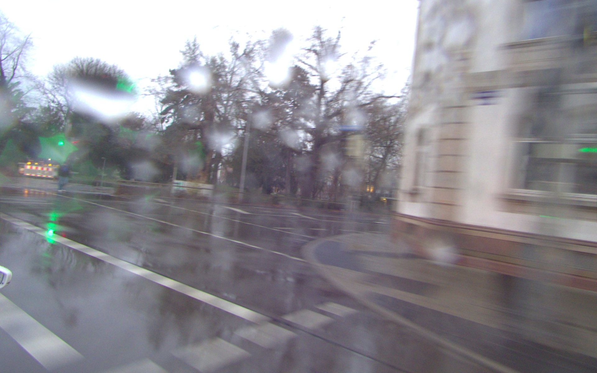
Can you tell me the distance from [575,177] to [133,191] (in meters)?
22.2

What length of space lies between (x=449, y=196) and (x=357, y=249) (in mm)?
2988

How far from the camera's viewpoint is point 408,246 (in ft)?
33.3

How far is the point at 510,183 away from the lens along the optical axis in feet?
24.7

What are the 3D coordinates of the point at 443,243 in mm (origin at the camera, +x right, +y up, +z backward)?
(3833, -1254, -8165)

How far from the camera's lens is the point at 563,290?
6576 millimetres

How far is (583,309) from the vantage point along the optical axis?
6610mm

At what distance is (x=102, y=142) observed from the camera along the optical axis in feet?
179

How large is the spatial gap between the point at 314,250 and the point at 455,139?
4.77 metres

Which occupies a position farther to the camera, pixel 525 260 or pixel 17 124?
pixel 17 124

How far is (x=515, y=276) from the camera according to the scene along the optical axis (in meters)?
7.21

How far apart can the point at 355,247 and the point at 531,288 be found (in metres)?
4.43

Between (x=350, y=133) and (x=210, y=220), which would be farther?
(x=210, y=220)

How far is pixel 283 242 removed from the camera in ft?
30.4

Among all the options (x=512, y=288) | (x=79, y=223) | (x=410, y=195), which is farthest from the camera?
(x=410, y=195)

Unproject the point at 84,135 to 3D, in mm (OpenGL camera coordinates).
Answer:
(-34799, 9167, -49457)

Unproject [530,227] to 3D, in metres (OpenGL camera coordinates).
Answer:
(5.50, -0.74, -7.31)

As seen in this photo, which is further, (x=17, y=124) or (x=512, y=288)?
(x=17, y=124)

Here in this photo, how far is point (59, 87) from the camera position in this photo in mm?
42713

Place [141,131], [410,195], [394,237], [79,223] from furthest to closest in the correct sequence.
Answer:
[141,131] → [394,237] → [410,195] → [79,223]

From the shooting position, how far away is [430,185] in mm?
8738

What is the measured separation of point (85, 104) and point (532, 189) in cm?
7019

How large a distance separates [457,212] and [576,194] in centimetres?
248
